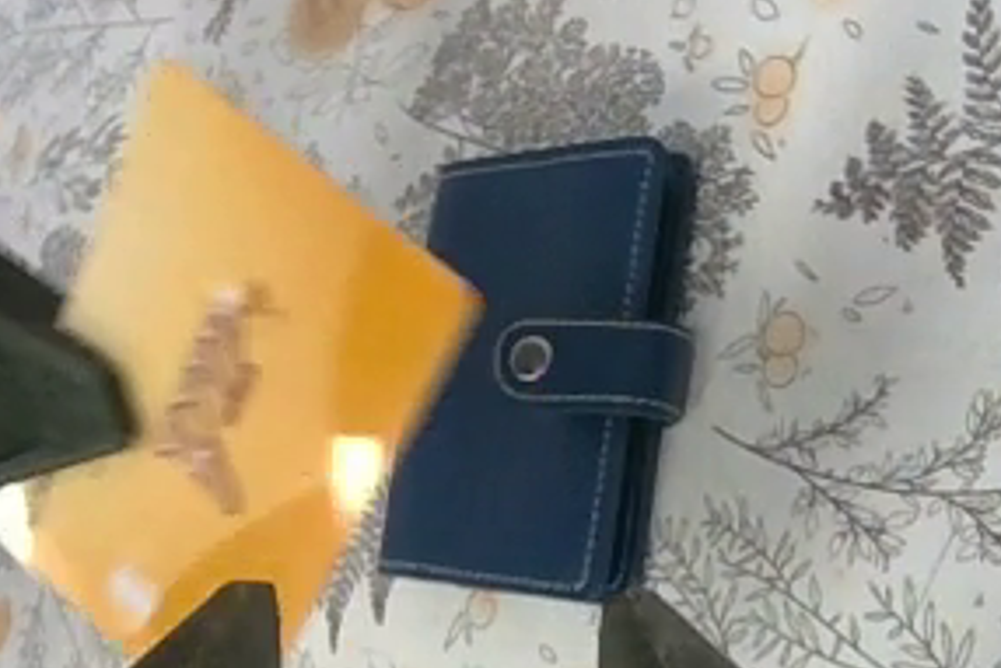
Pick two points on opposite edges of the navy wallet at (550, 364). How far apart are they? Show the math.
Physical size ≈ 10.3 cm
Edge pixels: (516, 590), (584, 144)
Size in the image = √((584 − 516)² + (590 − 144)²) = 451 px
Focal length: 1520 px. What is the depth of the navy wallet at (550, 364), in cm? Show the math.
Distance from the camera = focal length × physical size ÷ size in the image = 1520 × 10.3 ÷ 451 = 34.7 cm
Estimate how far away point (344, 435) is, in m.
0.19
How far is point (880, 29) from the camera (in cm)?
31.8
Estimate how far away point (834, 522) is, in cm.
30.3
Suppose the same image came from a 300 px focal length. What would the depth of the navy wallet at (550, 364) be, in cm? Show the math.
Distance from the camera = focal length × physical size ÷ size in the image = 300 × 10.3 ÷ 451 = 6.9 cm
